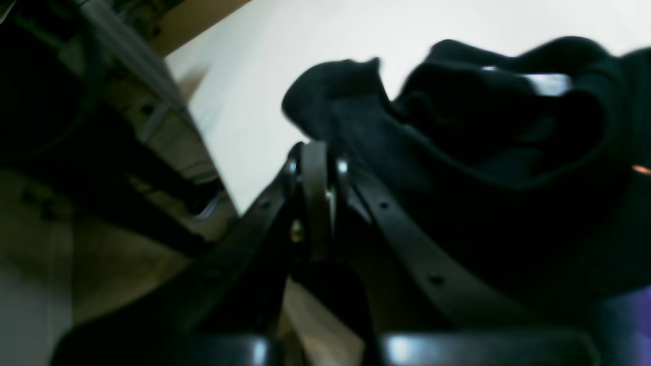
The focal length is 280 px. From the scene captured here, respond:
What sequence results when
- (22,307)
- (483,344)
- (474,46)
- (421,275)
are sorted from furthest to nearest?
(22,307), (474,46), (421,275), (483,344)

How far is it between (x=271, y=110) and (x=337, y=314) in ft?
0.689

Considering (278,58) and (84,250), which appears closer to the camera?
(278,58)

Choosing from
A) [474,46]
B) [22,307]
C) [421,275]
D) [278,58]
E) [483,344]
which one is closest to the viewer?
[483,344]

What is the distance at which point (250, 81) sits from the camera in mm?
332

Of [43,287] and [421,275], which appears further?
[43,287]

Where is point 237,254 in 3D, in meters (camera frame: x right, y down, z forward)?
(-0.021, 0.017, 0.065)

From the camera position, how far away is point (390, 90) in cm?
25.5

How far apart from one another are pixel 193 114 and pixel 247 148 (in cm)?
11.4

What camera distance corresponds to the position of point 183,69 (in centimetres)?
39.9

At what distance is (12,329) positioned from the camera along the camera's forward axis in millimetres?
1194

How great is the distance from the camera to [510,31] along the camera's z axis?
0.245m

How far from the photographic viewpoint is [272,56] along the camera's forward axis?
341mm

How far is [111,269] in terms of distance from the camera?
4.742 feet

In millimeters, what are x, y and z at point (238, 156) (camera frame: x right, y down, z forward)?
(-87, -27, 277)

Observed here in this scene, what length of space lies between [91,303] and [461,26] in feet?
6.165

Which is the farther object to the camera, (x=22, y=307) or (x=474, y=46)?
(x=22, y=307)

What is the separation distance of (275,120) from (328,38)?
124 millimetres

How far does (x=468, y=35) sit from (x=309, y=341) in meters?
0.290

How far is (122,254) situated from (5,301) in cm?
47.3

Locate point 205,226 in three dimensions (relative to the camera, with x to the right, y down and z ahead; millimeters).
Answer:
(-556, 201, 1285)

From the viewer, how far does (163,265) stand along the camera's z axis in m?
1.356

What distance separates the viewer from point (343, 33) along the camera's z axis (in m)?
0.319
